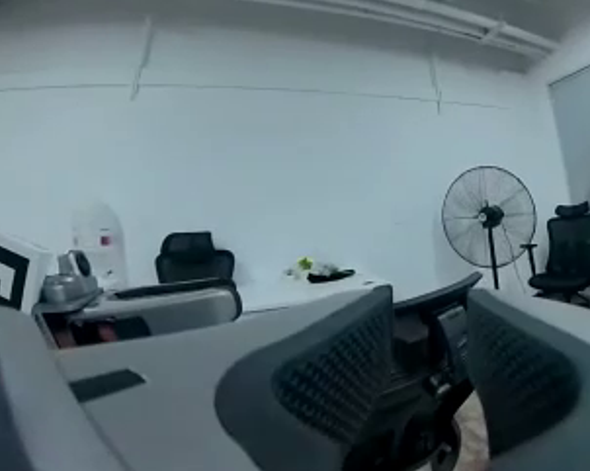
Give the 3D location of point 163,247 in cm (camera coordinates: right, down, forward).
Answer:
(-95.4, 11.0, 231.9)

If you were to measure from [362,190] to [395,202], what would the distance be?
0.34 metres

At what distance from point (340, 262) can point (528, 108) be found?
10.362 feet

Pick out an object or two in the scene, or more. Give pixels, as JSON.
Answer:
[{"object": "chair", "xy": [407, 405]}]

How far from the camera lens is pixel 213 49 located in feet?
8.14

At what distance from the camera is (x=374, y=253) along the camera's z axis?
2618 mm

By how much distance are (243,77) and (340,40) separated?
1.05 m

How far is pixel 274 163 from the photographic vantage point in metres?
2.53

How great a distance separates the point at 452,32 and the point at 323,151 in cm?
184.0

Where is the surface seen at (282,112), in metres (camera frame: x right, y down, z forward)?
(-0.158, -1.041, 2.531)

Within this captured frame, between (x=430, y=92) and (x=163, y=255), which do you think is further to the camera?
(x=430, y=92)

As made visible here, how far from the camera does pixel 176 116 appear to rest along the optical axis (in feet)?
8.09

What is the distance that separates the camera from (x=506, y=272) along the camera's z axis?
2.77 m

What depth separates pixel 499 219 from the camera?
2146 mm

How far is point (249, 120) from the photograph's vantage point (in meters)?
2.51

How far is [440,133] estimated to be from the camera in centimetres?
266.6
